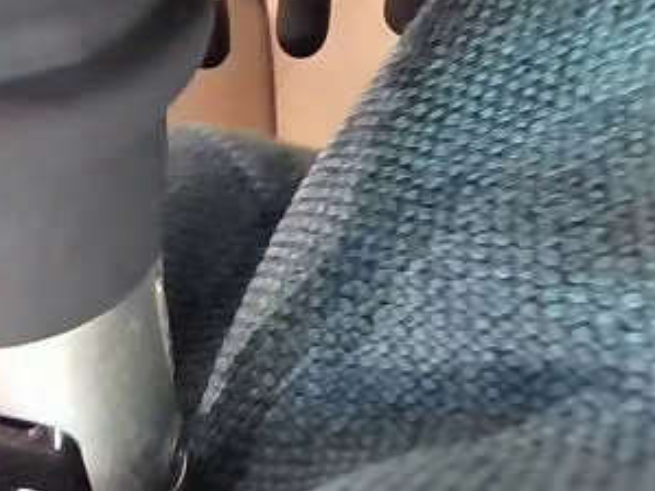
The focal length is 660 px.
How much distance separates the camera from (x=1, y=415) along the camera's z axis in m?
0.070

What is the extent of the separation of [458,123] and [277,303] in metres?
0.032

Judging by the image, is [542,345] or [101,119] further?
[542,345]

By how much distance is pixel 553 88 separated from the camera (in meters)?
0.085

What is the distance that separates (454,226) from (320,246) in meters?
0.016

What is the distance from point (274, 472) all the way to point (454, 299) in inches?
1.19

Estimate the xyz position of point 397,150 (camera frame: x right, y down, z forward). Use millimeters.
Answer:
(8, -12, 84)

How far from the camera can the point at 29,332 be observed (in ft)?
0.212

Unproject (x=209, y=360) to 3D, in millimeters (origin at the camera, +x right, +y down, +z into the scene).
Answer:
(-17, 16, 94)

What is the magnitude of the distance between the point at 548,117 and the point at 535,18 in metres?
0.013

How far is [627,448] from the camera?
77 millimetres

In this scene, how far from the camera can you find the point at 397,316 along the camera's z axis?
0.272 ft

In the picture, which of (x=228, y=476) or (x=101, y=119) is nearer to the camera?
(x=101, y=119)

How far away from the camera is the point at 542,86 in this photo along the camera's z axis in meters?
0.085

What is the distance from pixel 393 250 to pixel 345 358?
0.56 inches

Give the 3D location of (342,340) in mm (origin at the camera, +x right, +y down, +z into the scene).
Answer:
(2, 12, 84)

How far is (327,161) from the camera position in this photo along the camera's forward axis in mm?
86

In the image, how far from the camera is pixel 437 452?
3.08 inches

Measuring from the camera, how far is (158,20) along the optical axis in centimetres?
5.7

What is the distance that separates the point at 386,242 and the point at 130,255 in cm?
3.2
